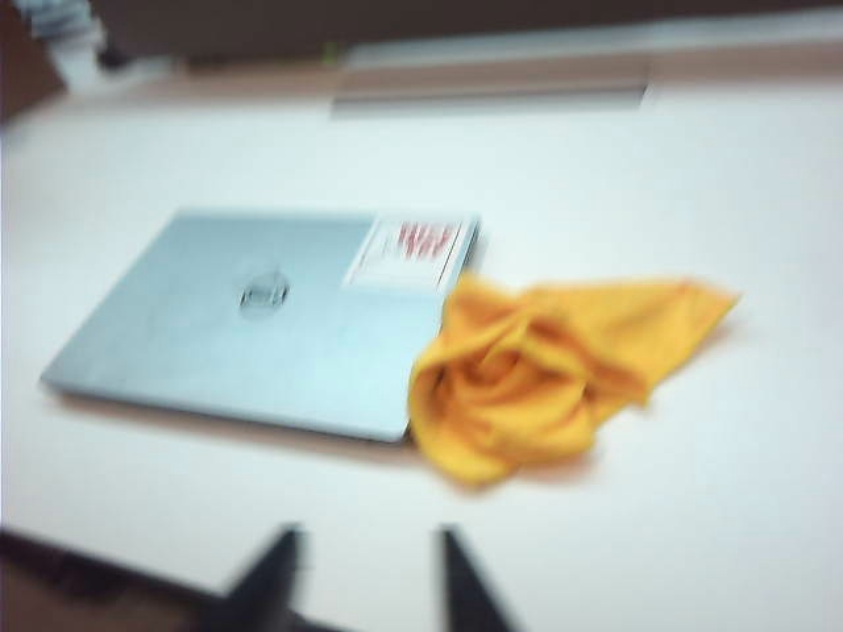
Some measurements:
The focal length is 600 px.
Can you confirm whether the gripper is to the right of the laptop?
yes
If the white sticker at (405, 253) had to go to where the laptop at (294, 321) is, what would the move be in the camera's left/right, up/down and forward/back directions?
87 mm to the left, then 57 mm down, then 28 mm back
